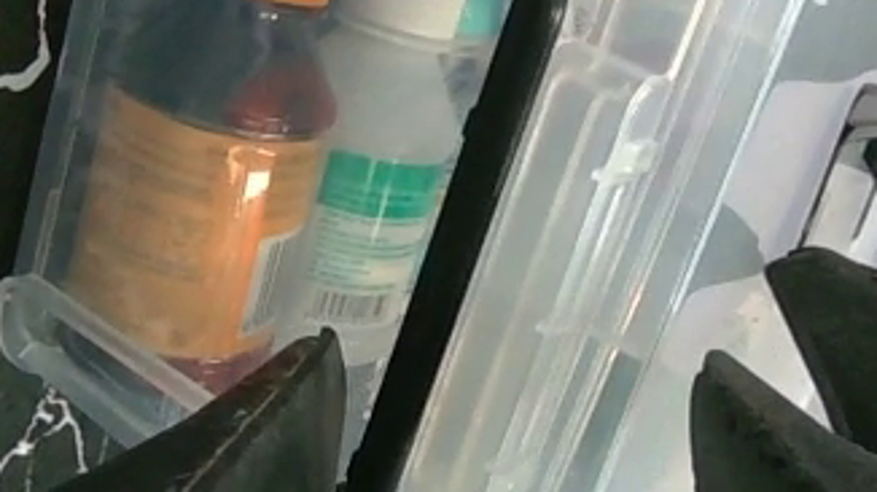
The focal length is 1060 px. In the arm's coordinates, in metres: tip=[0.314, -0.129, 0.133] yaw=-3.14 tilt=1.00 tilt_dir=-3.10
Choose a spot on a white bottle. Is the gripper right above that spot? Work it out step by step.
White bottle: at (396, 1)
Going straight down, the gripper lands at: (511, 359)
Error right in the image ≈ 0.065 m (measured in the arm's xy plane; from this camera angle, the point appears left of the landing spot)
Error up in the image ≈ -0.008 m (measured in the arm's xy plane; from this camera angle, the point appears above the landing spot)
Image right, in the arm's axes = (cos(yaw), sin(yaw)) = (cos(-3.14), sin(-3.14)) = (-1.000, -0.002)
Image up, in the arm's axes = (-sin(yaw), cos(yaw)) = (0.002, -1.000)
Move = error right × image right + error up × image up = 0.065 × (-1.000, -0.002) + (-0.008) × (0.002, -1.000) = (-0.065, 0.008) m
New position = tip + move = (0.314, -0.129) + (-0.065, 0.008) = (0.249, -0.121) m
Length of the move = √((-0.065)² + 0.008²) = 0.065 m
Lined up (within 0.02 m)? 0.065 ≥ 0.02, so no
